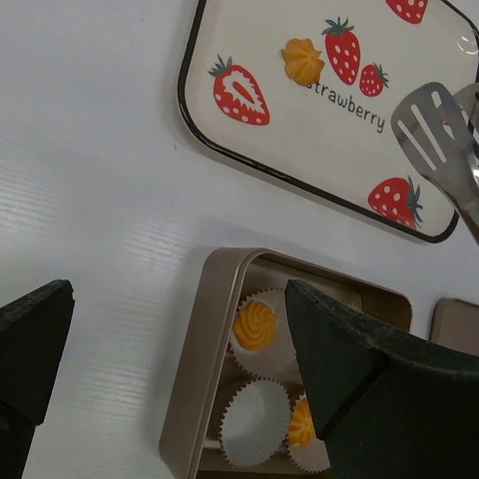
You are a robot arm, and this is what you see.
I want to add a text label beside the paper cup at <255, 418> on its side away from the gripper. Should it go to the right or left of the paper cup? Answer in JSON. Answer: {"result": "right"}
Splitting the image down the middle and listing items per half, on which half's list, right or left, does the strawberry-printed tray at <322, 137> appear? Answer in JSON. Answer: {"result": "right"}
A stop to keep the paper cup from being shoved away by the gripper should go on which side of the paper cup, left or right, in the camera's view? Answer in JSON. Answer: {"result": "right"}
